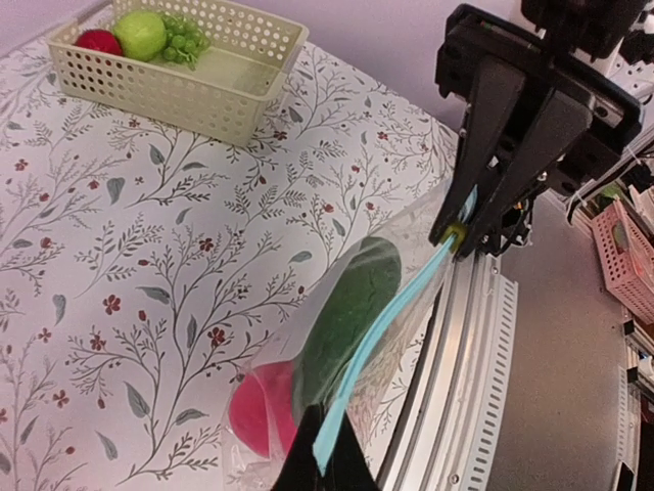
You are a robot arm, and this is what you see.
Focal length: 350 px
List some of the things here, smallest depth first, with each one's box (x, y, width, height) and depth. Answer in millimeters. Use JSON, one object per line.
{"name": "red apple", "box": [75, 30, 48, 26], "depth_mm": 306}
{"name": "green apple", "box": [113, 10, 54, 51], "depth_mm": 346}
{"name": "green grape bunch", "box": [161, 13, 50, 57], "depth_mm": 402}
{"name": "beige plastic basket", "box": [48, 0, 260, 146], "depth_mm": 465}

